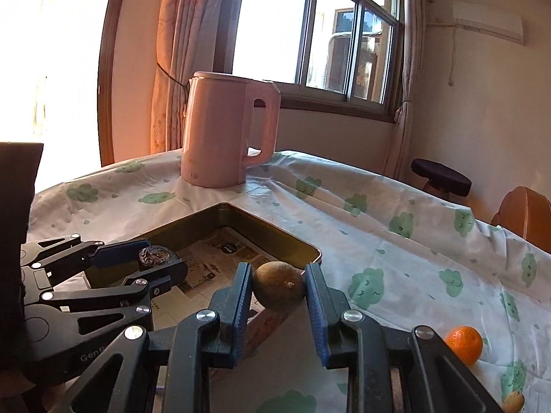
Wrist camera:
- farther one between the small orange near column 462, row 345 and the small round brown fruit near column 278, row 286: small orange
